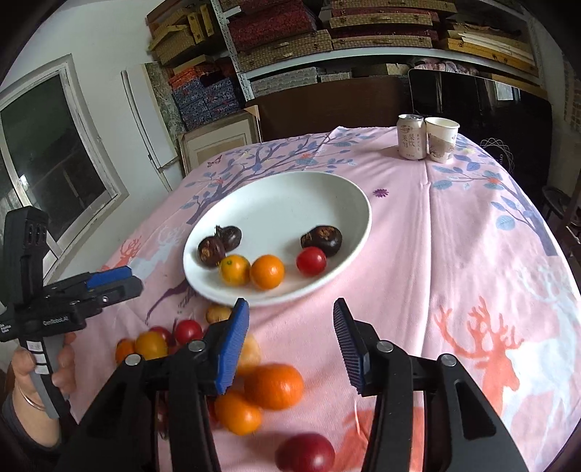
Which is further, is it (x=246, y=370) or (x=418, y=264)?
(x=418, y=264)

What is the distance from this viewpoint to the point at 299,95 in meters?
1.033

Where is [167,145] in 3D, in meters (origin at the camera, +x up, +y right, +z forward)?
(0.744, -0.913, 1.324)

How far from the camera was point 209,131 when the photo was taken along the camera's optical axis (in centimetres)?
125.8

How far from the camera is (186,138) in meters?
1.332

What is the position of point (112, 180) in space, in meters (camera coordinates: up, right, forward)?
(0.429, -1.147, 1.038)

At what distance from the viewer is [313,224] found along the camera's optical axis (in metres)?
0.307

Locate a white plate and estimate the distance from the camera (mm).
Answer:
[283, 203], 361 mm

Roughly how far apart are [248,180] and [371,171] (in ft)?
0.881

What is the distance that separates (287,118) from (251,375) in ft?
4.253

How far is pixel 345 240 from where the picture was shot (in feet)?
0.853

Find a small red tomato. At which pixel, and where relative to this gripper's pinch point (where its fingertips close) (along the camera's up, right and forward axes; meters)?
[311,260], offset (0.023, 0.018, 0.099)

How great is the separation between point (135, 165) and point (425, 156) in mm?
1540

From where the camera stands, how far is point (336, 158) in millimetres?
469

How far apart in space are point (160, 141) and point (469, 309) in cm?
176.2

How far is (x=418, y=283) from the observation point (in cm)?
20.1

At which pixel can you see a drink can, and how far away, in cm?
(411, 137), 36.1 cm

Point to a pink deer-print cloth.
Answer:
(472,272)

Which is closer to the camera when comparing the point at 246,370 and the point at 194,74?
the point at 246,370

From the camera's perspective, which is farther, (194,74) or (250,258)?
(194,74)

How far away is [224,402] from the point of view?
13.8cm

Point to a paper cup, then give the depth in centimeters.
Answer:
(440, 139), 32.5 centimeters
